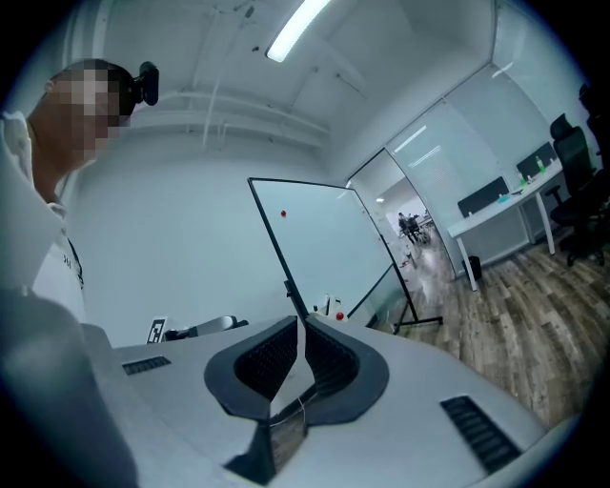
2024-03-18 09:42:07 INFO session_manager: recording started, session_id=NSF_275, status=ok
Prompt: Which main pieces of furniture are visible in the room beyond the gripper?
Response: A whiteboard, a desk and office chairs.

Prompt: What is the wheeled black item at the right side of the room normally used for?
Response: It is normally used for sitting at a desk.

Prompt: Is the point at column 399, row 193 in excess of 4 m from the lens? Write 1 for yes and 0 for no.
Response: 0

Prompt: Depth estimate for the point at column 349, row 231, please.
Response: The depth is 1.06 m.

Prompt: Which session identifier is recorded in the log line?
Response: NSF_275

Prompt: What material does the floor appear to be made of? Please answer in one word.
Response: Wood.

